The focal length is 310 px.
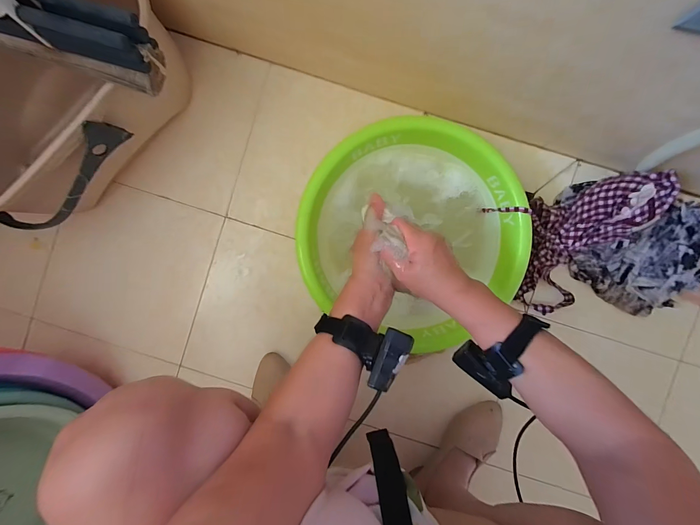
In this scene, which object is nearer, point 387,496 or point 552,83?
point 387,496

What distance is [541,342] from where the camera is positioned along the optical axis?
31.4cm

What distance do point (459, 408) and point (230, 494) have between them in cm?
48.0

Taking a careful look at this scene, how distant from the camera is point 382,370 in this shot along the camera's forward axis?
0.345 metres

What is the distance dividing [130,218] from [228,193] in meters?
0.212

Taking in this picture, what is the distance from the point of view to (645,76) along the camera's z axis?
1.153 ft

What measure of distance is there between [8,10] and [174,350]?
1.698 feet

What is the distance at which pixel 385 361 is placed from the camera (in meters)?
0.348

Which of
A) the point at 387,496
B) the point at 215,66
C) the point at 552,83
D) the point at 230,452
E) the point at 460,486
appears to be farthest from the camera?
the point at 215,66

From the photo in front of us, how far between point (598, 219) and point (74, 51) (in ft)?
2.528

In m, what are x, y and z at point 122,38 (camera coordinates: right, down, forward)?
(-0.246, -0.242, 0.336)

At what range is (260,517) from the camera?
8.21 inches

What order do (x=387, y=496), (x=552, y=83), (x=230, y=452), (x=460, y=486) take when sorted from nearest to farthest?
1. (x=230, y=452)
2. (x=387, y=496)
3. (x=552, y=83)
4. (x=460, y=486)

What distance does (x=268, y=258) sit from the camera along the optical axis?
23.39 inches

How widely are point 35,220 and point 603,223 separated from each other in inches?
39.17

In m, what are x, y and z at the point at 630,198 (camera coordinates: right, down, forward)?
(0.428, -0.098, 0.474)

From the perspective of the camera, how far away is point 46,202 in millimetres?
452

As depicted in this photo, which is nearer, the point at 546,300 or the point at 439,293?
the point at 439,293

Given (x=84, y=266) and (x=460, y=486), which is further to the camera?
(x=84, y=266)

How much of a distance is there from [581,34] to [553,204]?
1.034 feet

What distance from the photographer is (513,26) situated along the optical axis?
343 millimetres

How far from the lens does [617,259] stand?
1.805 ft

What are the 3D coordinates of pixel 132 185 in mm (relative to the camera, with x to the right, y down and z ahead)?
(-419, -148, 598)
